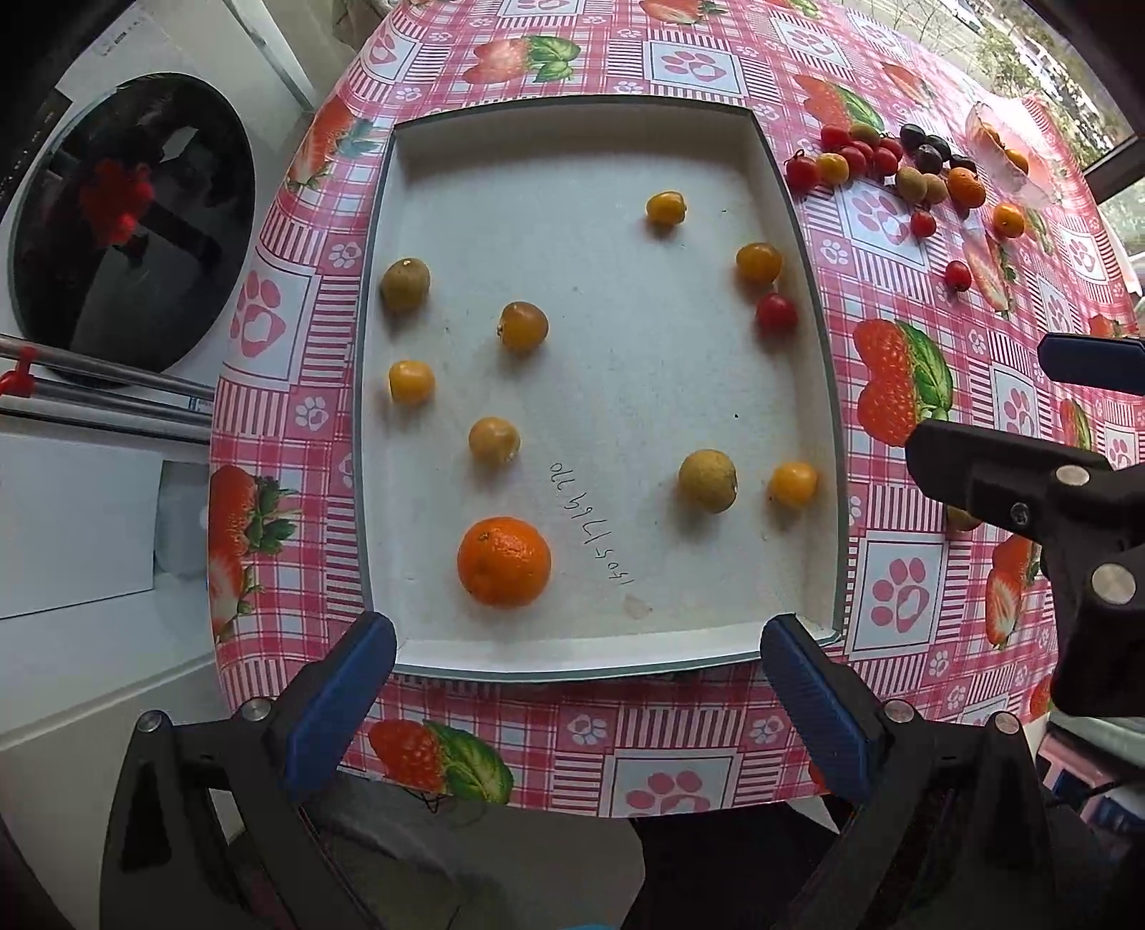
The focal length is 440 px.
A gripper closing on the tangerine at [502, 554] needs an opening of about 39 mm.
When the white tray and the tangerine at [502, 554] are compared by camera distance, the farther is the white tray.
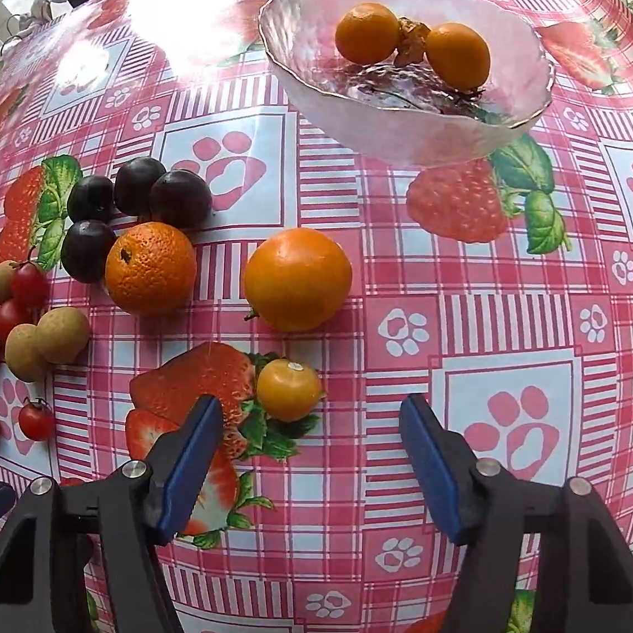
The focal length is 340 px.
A gripper closing on the yellow cherry tomato at [288, 387] needs an opening of about 22 mm.
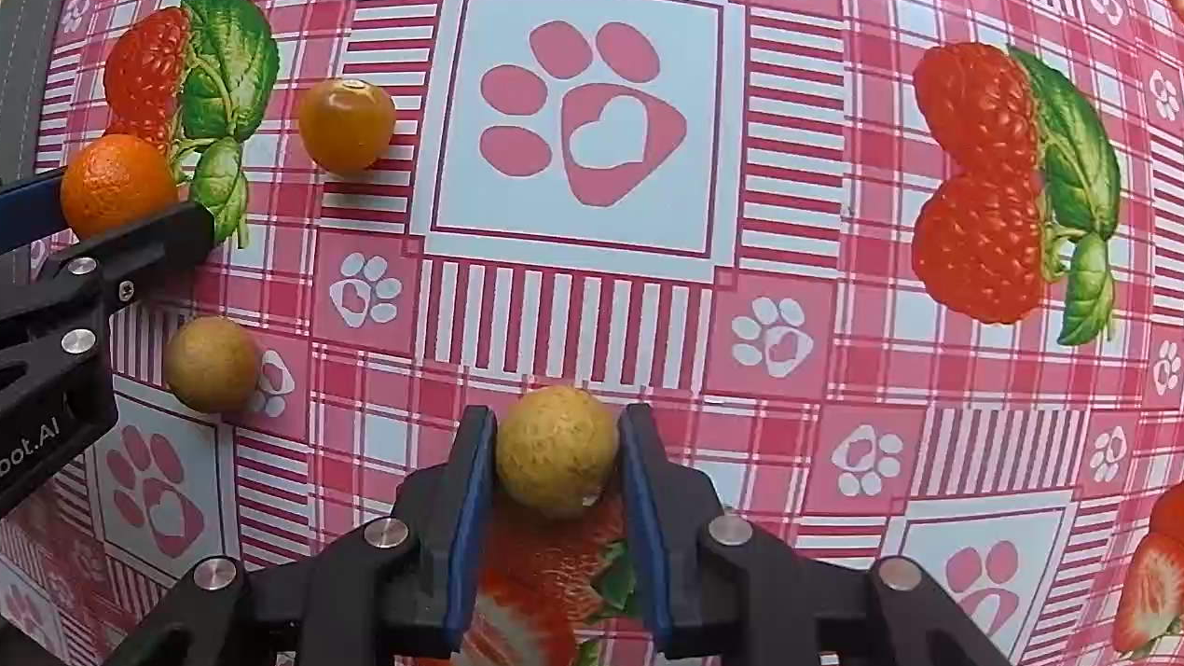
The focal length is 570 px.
A gripper closing on the small tan-yellow round fruit at [555, 440] needs an opening of about 24 mm.
